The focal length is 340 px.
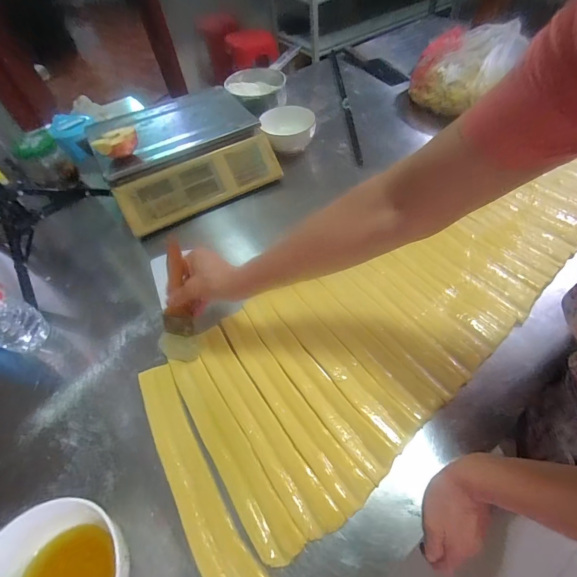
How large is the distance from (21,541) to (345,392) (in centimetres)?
38.2

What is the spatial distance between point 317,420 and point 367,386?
0.271ft

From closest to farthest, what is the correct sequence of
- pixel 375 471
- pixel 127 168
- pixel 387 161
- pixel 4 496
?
pixel 375 471 → pixel 4 496 → pixel 127 168 → pixel 387 161

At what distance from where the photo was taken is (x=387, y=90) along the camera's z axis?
38.14 inches

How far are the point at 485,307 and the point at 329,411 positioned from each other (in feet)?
0.959

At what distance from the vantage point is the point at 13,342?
0.547m

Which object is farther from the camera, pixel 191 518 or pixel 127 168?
pixel 127 168

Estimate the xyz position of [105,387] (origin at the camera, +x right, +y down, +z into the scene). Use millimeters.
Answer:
(-268, 143, 528)

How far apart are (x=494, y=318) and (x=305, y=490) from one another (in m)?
0.364

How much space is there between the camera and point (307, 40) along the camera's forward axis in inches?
91.46

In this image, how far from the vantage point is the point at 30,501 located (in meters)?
0.451

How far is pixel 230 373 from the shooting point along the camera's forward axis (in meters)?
0.509

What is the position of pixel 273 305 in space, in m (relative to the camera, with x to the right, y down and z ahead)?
(-0.023, 0.027, 0.559)

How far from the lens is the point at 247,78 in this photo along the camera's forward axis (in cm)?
94.0

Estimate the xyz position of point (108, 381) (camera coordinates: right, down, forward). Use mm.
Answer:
(-267, 136, 532)

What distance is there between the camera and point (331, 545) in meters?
0.383

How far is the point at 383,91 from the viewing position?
3.169 feet

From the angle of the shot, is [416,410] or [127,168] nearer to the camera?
[416,410]

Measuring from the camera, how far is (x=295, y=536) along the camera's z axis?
1.279 ft

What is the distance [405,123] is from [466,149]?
0.667m

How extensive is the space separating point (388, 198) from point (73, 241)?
0.832 m

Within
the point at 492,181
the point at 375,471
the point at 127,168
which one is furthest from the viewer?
the point at 127,168
